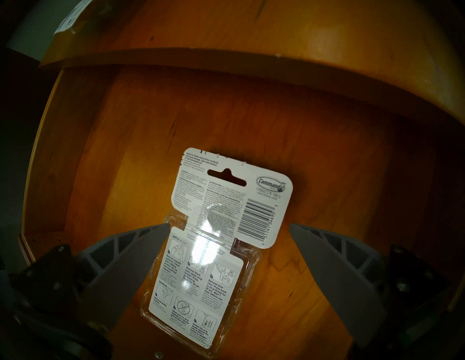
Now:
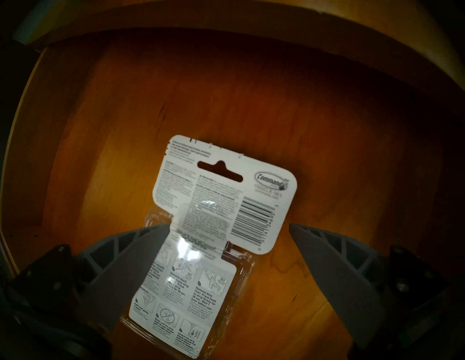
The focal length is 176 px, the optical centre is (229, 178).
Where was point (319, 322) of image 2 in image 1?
[314, 318]
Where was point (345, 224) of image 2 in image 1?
[335, 226]
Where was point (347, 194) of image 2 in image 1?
[337, 198]
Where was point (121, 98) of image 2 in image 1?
[137, 116]
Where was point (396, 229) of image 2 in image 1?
[386, 230]
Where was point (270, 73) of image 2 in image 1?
[265, 90]
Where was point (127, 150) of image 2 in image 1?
[143, 163]
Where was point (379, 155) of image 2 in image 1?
[367, 161]
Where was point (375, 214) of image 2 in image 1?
[365, 216]
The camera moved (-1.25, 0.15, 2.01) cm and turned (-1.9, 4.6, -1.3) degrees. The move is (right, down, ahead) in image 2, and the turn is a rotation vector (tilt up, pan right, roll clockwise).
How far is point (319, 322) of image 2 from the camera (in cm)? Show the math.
Same point in image 1: (314, 318)
Lens distortion: too large to triangulate
Depth ≈ 12.1 cm
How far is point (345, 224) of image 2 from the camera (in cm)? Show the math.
Same point in image 1: (335, 226)
Lens distortion: too large to triangulate
Depth ≈ 12.4 cm
